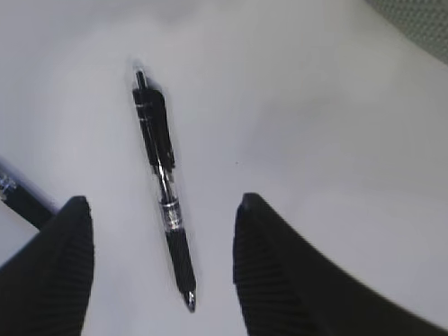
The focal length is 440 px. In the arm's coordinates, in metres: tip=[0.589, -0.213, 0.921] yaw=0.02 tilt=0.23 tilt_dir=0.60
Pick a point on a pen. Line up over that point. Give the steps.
Pen: pixel (149, 100)
Going straight down, the gripper lands at: (113, 94)
Error right in the image ≈ 0.019 m
Error up in the image ≈ -0.002 m
Image right, in the arm's axes = (cos(yaw), sin(yaw)) = (cos(0.02), sin(0.02)) = (1.000, 0.020)
Image up, in the arm's axes = (-sin(yaw), cos(yaw)) = (-0.020, 1.000)
Move = error right × image right + error up × image up = 0.019 × (1.000, 0.020) + (-0.002) × (-0.020, 1.000) = (0.019, -0.002) m
Goal = tip + move = (0.589, -0.213) + (0.019, -0.002) = (0.608, -0.215) m
Length of the move = √(0.019² + (-0.002)²) = 0.019 m
Lined up before the move (within 0.02 m)? 0.019 < 0.02, so yes
